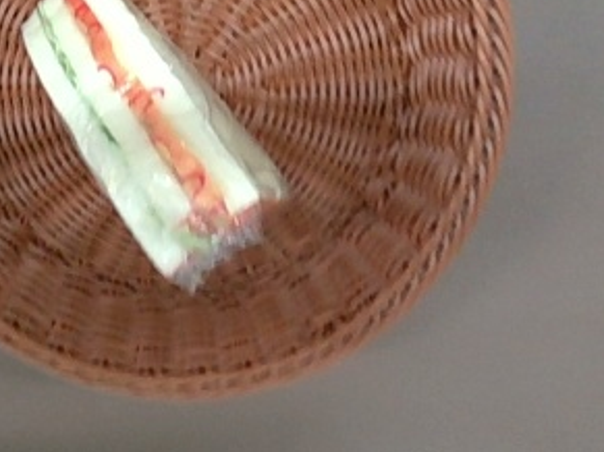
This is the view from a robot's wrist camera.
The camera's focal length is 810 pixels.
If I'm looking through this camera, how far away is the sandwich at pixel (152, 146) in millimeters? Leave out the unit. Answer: 301
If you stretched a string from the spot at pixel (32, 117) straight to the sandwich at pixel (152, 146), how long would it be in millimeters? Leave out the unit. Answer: 113
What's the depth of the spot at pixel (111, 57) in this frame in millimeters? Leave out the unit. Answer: 320
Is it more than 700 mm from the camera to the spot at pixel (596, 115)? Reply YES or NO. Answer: NO
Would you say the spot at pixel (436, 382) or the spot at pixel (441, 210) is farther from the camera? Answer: spot at pixel (436, 382)
